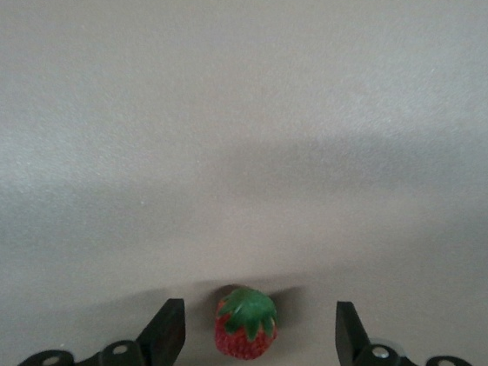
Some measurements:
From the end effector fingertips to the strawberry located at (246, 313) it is 1.4 centimetres.
